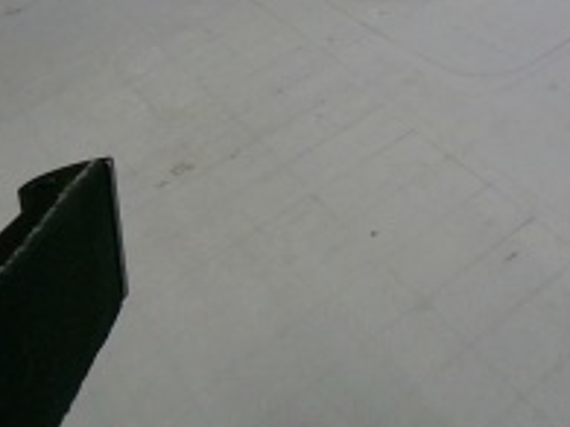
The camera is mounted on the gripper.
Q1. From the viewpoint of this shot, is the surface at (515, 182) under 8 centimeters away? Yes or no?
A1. no

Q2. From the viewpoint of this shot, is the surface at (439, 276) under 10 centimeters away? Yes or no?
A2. no

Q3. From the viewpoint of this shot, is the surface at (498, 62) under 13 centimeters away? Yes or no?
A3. no

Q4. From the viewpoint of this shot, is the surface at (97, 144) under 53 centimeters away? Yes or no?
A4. yes

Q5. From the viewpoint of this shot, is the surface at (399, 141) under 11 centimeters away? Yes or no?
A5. no

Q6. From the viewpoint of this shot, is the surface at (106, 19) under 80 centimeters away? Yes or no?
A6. yes

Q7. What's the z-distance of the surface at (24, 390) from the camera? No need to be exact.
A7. 8 centimeters

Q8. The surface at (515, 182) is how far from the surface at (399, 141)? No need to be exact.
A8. 5 centimeters

